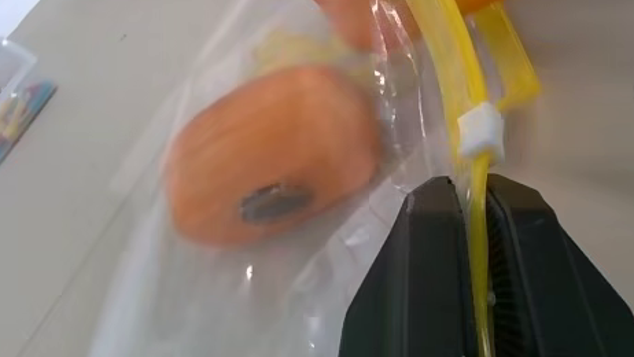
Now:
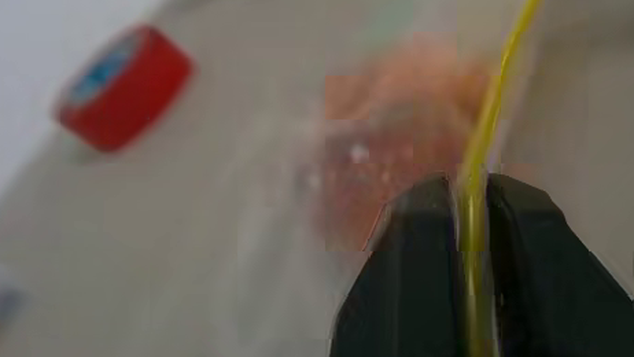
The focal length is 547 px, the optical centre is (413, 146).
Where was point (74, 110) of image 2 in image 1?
out of view
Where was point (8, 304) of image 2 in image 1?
[43, 95]
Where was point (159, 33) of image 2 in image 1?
out of view
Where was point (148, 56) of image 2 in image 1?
out of view
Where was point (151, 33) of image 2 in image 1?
out of view
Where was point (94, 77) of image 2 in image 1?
out of view
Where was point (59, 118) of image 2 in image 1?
out of view
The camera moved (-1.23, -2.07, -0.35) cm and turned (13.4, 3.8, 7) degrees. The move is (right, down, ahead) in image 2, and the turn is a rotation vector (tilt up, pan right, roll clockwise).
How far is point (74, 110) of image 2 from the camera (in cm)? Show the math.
In image 1: out of view, so can't triangulate
Estimated depth ≈ 41.9 cm
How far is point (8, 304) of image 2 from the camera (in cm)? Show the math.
In image 1: (43, 95)
Lens distortion: too large to triangulate
Estimated depth ≈ 35.1 cm
